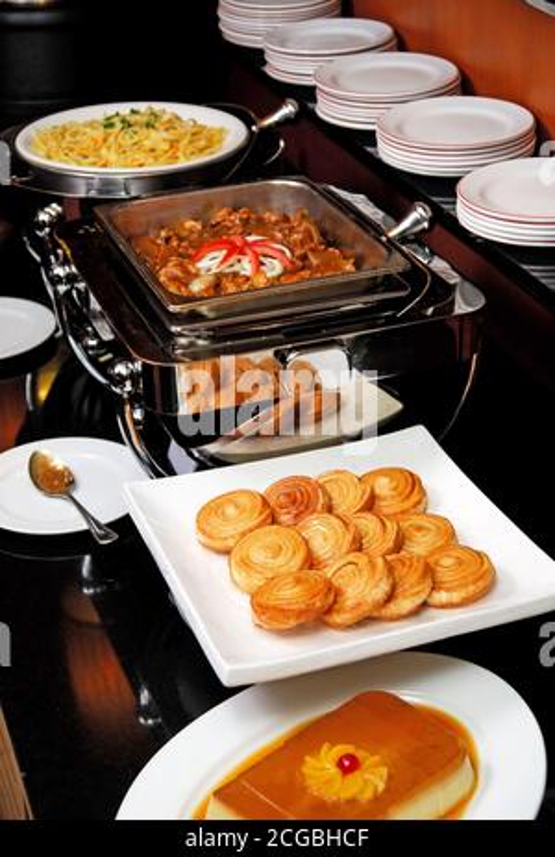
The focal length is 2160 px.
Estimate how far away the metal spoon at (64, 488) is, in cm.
299.3
